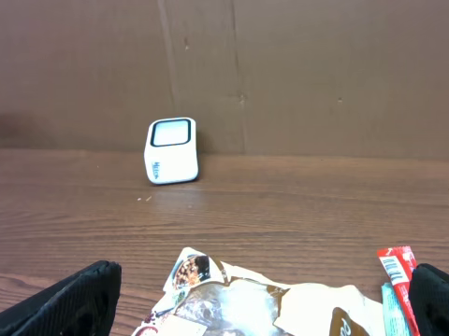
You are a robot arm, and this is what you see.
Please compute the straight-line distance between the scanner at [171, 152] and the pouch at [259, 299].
13.1 in
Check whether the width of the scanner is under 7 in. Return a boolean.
true
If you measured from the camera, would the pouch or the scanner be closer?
the pouch
